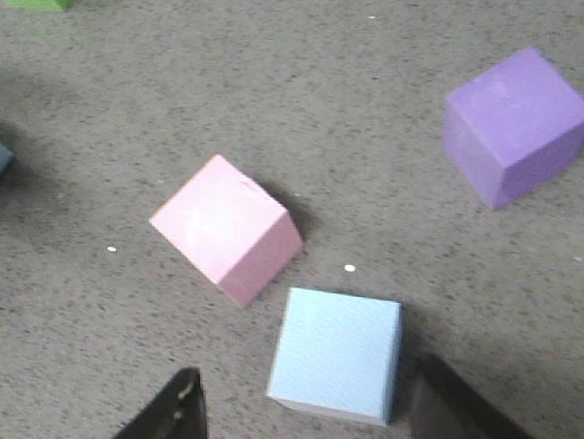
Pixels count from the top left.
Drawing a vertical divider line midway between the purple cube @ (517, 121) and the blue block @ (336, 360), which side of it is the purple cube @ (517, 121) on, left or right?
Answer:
right
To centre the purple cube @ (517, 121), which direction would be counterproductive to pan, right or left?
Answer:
left
